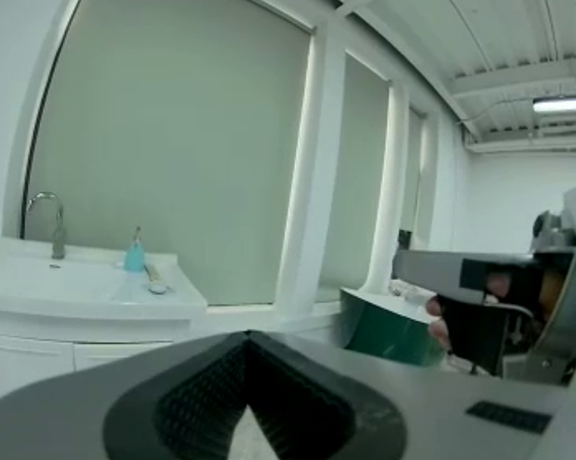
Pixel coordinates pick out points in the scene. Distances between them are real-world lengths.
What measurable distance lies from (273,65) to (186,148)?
2.738ft

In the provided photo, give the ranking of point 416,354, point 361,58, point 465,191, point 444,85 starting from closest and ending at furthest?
1. point 416,354
2. point 361,58
3. point 444,85
4. point 465,191

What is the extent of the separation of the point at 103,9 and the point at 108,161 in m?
0.848

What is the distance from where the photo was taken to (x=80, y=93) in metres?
0.838

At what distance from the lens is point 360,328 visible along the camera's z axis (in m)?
1.622

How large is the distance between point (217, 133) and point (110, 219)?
74.4 centimetres

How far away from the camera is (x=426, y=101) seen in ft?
8.005

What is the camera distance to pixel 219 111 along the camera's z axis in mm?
1287

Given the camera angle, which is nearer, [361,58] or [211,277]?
[211,277]

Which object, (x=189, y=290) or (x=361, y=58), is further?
(x=361, y=58)

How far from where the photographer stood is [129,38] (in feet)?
3.003

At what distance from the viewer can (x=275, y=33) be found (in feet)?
4.662

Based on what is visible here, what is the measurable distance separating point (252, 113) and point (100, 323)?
134.4cm

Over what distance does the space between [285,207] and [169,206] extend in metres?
0.753

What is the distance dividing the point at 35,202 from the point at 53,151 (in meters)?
0.260

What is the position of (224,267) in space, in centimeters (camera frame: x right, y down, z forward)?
(-37.6, 22.7, 145.1)

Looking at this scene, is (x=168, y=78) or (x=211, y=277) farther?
(x=211, y=277)

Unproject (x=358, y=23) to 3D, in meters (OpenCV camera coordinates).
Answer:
(0.630, -1.652, 1.658)

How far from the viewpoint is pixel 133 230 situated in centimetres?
110.8

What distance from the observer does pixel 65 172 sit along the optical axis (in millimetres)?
867

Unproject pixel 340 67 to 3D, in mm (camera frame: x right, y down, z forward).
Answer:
(406, -1160, 1594)

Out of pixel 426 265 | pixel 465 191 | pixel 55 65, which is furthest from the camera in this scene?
pixel 465 191

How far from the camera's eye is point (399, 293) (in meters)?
2.330
